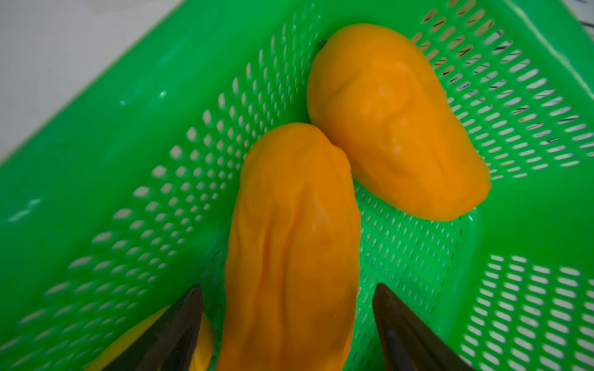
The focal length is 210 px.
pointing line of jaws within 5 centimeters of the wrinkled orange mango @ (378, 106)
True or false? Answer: false
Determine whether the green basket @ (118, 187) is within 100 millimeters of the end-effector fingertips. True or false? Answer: true
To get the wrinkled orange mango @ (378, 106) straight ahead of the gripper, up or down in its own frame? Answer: up
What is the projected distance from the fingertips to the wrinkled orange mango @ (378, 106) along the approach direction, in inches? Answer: 1.9 inches
